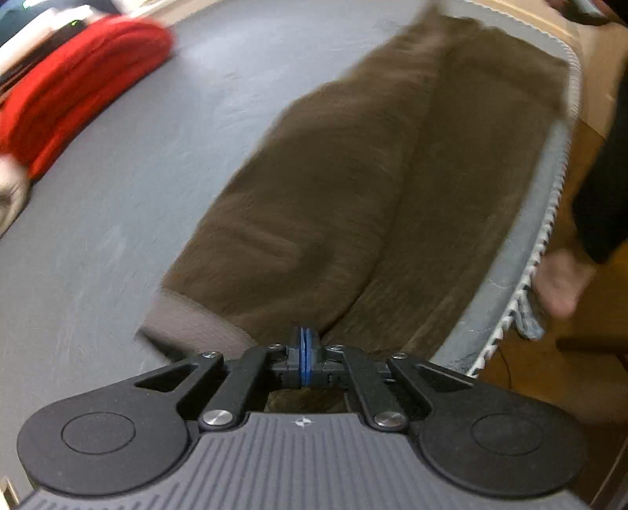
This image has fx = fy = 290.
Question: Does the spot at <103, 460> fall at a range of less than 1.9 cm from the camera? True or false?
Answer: false

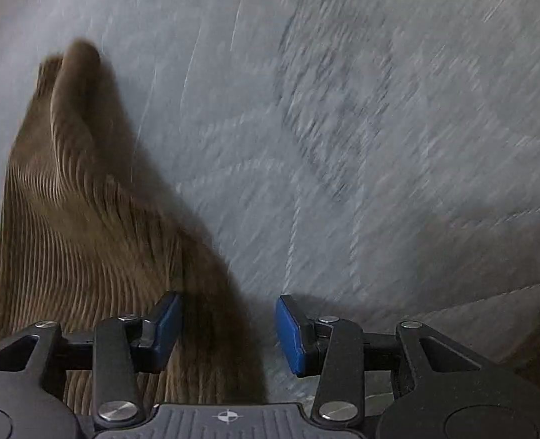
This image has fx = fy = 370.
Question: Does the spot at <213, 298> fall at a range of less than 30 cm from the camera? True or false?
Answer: true

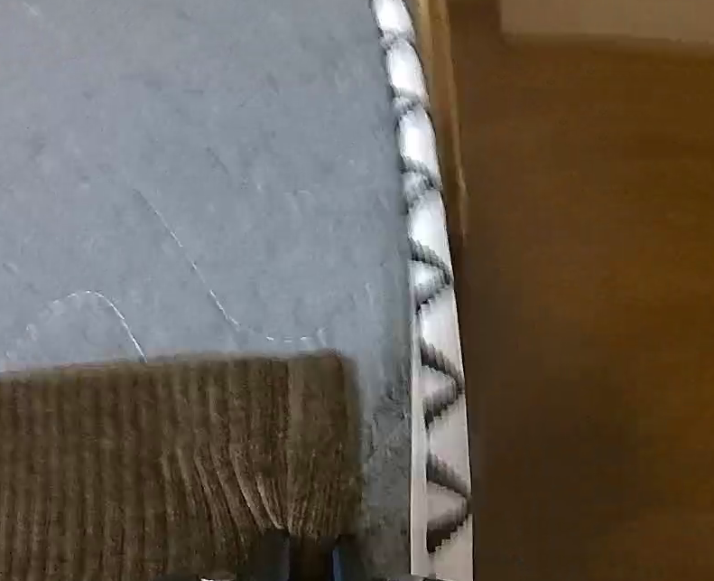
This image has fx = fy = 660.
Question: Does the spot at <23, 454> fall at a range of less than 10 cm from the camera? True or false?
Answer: false

